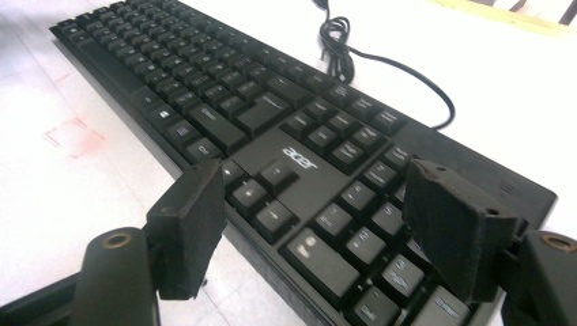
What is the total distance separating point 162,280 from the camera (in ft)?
0.231

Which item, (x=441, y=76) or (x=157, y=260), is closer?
(x=157, y=260)

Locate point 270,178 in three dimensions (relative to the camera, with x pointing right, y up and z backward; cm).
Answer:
(-1.0, -0.9, -16.1)

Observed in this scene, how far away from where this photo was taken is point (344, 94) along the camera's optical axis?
0.663 feet

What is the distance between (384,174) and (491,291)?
0.092 metres

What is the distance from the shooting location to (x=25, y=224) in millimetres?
169

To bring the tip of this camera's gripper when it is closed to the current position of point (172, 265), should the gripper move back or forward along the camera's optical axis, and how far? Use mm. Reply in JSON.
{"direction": "back", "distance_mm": 42}

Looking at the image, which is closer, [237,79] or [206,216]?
[206,216]

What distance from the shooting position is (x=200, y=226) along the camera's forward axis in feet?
0.258

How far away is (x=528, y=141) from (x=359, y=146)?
133mm

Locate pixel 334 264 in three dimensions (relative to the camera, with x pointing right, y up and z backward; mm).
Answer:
(20, -45, -129)

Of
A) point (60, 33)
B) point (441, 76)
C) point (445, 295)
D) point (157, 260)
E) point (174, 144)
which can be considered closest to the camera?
point (157, 260)

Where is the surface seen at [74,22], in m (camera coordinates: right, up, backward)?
(-0.223, 0.146, -0.306)

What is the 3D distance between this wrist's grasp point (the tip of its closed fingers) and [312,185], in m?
0.049

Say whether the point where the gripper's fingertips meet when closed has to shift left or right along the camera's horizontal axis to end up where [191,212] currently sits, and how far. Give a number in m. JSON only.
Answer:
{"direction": "left", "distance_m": 0.033}

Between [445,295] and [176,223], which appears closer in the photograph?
[176,223]

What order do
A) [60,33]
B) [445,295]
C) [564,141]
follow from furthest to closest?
[60,33]
[564,141]
[445,295]

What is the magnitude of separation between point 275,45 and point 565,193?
0.258m

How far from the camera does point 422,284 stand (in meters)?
0.124

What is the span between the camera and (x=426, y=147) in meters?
0.174

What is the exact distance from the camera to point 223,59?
24.1 cm

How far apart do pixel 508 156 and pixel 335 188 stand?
0.132 meters

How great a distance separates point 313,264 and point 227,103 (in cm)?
12.3

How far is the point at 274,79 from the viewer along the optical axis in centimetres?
21.8

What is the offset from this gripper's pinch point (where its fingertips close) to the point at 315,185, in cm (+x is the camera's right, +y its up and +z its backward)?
(0.6, -0.6, -4.8)

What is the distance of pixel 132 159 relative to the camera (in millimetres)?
200

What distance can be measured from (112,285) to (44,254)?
5.70 inches
